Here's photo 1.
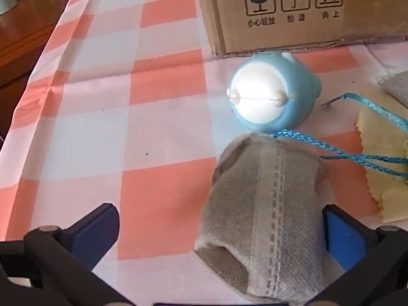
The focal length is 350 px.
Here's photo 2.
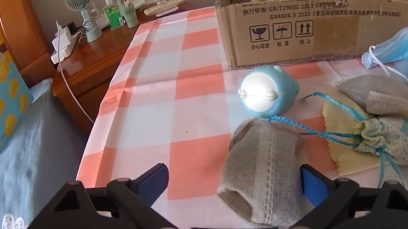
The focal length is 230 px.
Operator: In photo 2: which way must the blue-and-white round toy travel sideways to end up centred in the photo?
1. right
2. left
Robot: 2. left
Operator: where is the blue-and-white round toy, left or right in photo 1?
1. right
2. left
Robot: 1. right
